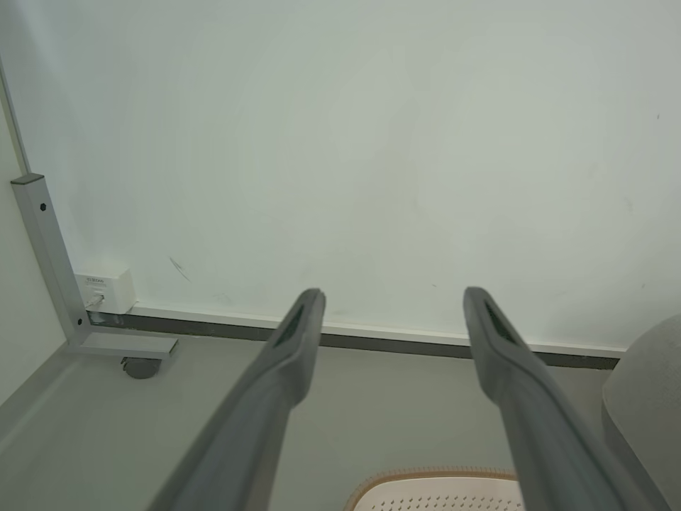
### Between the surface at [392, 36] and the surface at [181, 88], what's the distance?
about 35.5 cm

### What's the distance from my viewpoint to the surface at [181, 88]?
about 61.1 cm

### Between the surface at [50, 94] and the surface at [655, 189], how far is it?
about 111.4 cm

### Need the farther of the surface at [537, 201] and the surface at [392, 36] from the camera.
the surface at [537, 201]

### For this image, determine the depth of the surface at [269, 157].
about 64.7 cm

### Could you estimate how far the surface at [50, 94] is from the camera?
about 63.4 cm

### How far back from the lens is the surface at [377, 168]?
about 63.7 cm

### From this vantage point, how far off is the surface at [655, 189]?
about 59.5 cm

